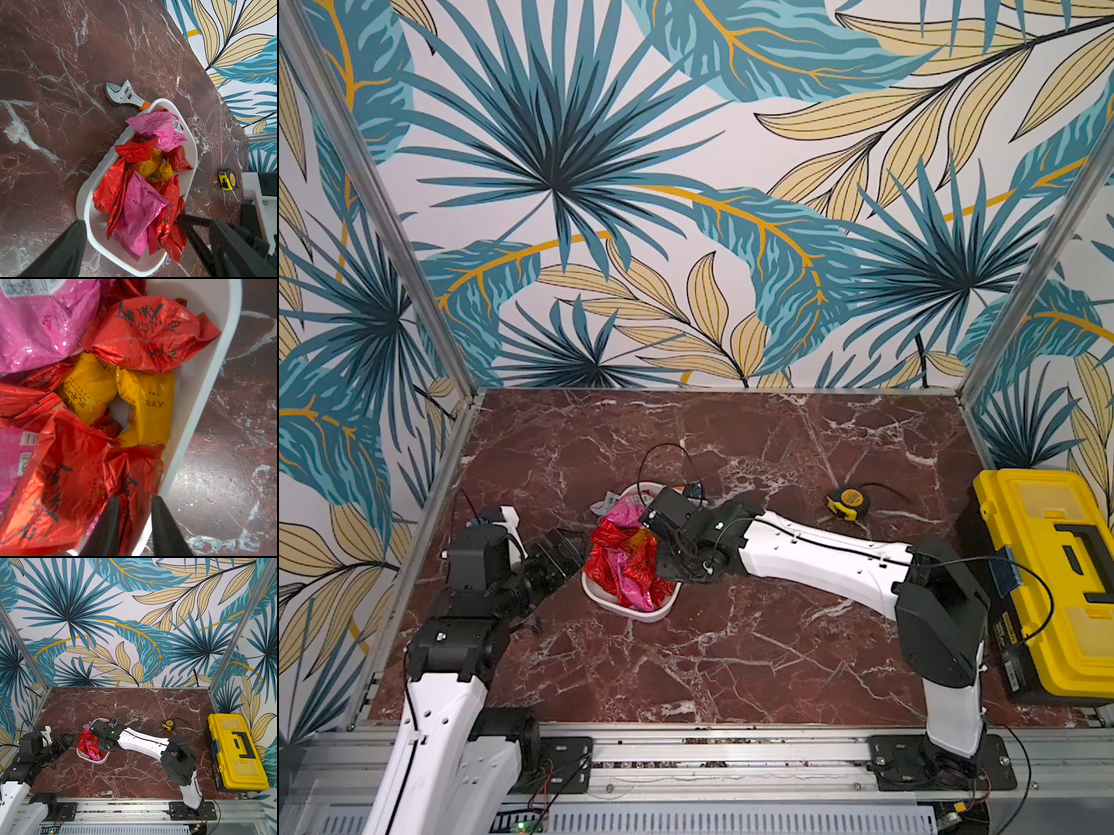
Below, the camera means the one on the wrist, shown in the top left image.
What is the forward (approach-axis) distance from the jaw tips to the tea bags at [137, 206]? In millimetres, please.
About 69 mm
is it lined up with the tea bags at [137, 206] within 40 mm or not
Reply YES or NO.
NO
